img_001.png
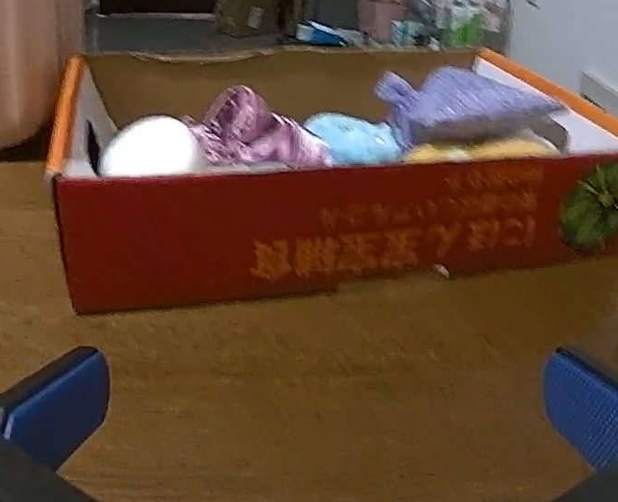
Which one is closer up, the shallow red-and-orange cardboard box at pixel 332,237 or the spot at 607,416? The spot at 607,416
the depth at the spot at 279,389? 27.8 cm
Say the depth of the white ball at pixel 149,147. 36.3 cm
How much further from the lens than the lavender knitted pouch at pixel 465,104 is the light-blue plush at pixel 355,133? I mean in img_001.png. 6.0 cm
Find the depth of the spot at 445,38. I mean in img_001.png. 188.0 cm
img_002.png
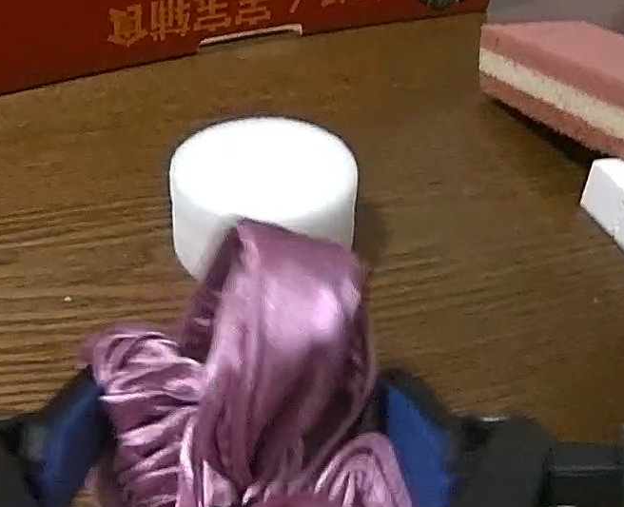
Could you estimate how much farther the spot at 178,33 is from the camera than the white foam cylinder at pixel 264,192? 12.8 cm
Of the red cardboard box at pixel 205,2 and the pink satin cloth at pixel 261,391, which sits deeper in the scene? The red cardboard box
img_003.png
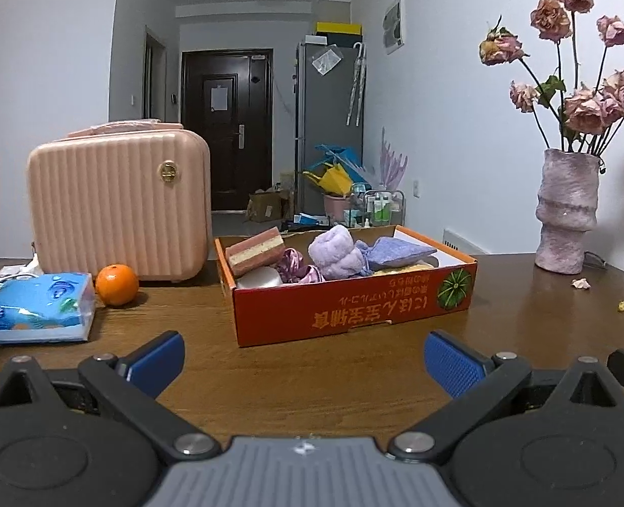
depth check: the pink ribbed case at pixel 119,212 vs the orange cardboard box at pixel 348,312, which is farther The pink ribbed case
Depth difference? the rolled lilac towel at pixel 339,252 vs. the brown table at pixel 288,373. 9.2 cm
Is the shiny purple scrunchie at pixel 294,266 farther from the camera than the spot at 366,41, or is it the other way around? The spot at 366,41
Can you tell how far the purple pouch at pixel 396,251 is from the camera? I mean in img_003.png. 49.8 cm
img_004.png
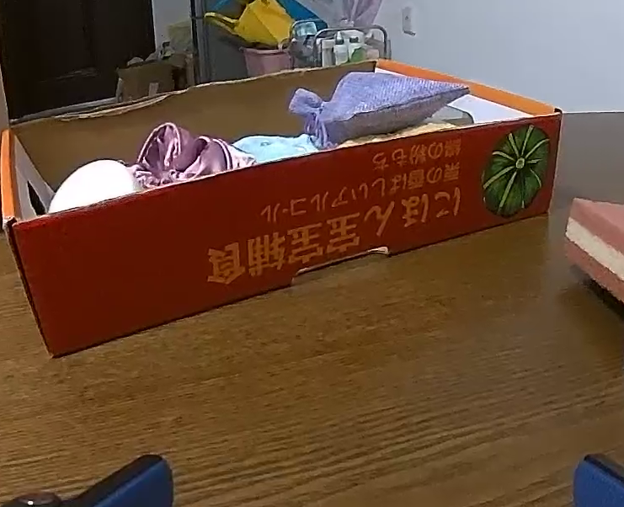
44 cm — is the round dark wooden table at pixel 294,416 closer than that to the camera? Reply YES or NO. YES
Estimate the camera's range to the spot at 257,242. 31.1 cm
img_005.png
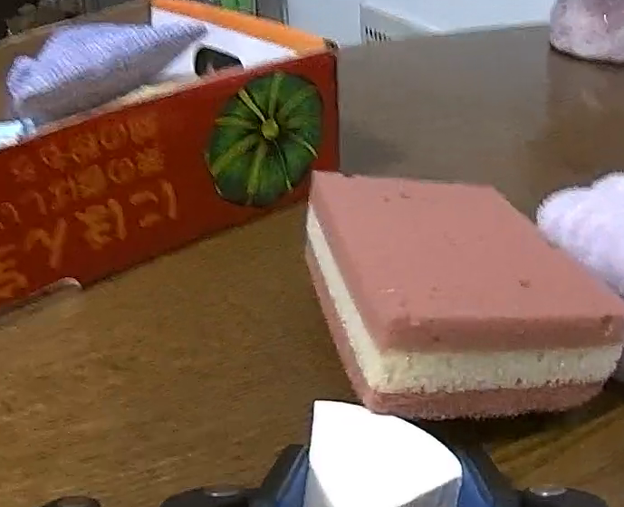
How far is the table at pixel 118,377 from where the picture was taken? 22.1 cm
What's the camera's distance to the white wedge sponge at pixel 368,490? 13.6 cm
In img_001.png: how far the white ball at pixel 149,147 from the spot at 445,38 168.4 cm
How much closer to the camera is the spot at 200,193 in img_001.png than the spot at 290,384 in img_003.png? 5.3 cm
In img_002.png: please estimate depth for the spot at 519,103 30.2 cm
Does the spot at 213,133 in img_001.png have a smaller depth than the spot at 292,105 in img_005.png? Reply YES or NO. NO
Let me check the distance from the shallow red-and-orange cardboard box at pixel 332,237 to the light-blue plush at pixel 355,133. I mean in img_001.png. 12.5 cm
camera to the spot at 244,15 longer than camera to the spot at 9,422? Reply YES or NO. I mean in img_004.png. YES
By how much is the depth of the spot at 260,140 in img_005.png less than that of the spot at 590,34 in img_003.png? 35.3 cm
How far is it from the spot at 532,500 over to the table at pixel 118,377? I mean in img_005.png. 15.8 cm
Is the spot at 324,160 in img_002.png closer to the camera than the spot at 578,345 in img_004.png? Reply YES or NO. YES
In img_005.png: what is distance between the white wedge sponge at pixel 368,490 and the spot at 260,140 18.1 cm
